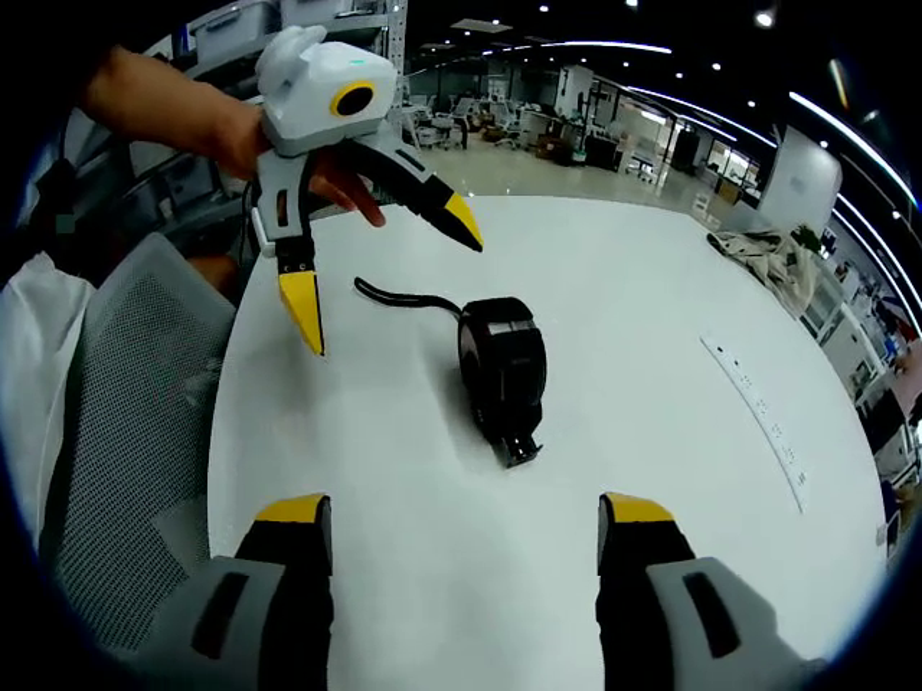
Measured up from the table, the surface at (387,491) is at 0 inches.
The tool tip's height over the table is 3 inches.
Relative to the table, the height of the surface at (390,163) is 6 inches.
